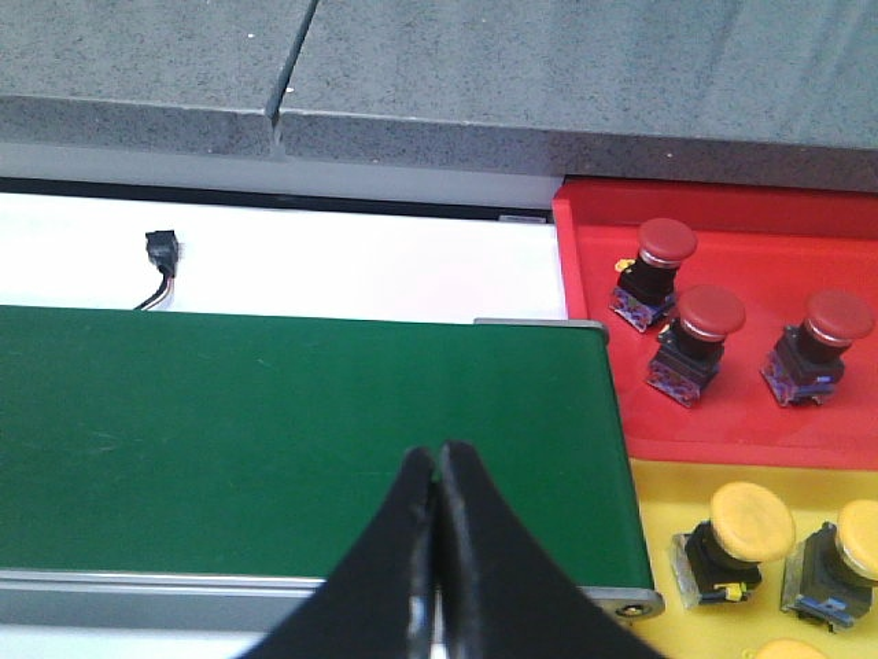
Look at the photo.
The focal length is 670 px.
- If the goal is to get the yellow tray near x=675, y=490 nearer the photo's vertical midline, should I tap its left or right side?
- right
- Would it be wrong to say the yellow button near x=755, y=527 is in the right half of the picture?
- no
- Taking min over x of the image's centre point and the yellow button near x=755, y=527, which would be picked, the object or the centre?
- the centre
